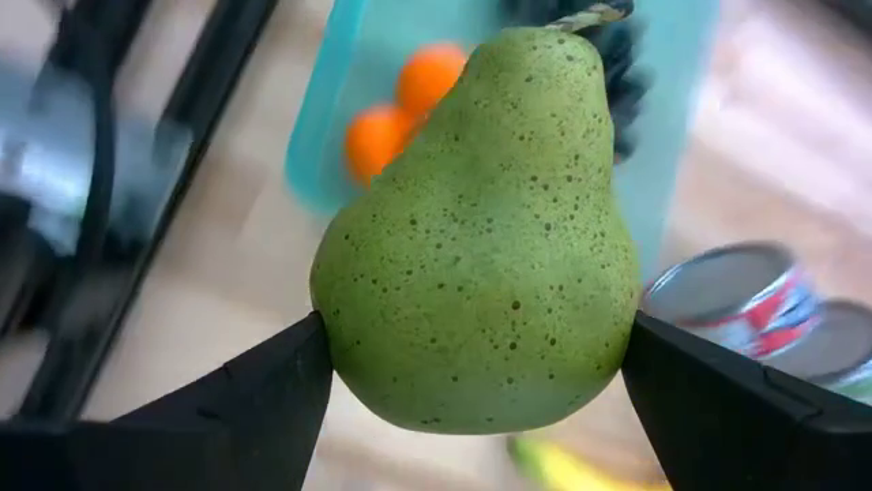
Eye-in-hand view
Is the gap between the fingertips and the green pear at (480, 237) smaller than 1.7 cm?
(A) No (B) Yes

A

